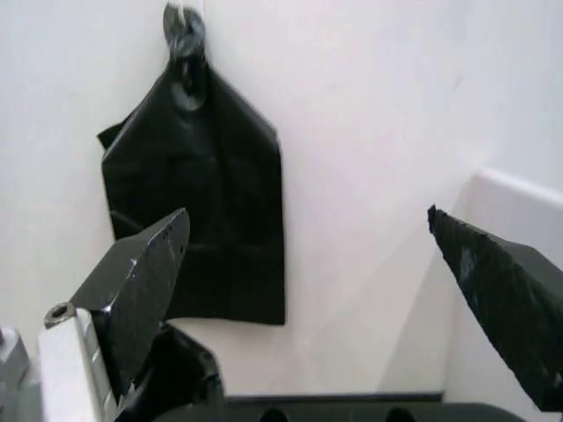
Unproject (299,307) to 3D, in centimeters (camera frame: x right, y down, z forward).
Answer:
(4.4, 14.2, 57.1)

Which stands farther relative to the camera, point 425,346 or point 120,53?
point 425,346

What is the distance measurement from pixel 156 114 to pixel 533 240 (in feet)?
1.875

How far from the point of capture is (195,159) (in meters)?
0.478

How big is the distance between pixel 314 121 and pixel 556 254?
1.157ft

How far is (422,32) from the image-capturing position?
1.513 feet

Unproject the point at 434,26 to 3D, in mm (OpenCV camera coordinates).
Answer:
(255, -226, 459)

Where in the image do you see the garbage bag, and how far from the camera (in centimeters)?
[198,198], 49.1 centimeters

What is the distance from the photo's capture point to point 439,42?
464mm

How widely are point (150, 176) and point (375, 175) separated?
390mm

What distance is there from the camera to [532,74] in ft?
1.550

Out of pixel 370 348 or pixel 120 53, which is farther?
pixel 370 348

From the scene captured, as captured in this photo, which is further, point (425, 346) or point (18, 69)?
point (425, 346)

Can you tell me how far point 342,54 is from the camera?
0.470m

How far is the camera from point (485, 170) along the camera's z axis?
0.507m

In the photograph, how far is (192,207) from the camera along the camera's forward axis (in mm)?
496

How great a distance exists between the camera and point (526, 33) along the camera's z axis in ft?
1.507

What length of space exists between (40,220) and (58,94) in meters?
0.185
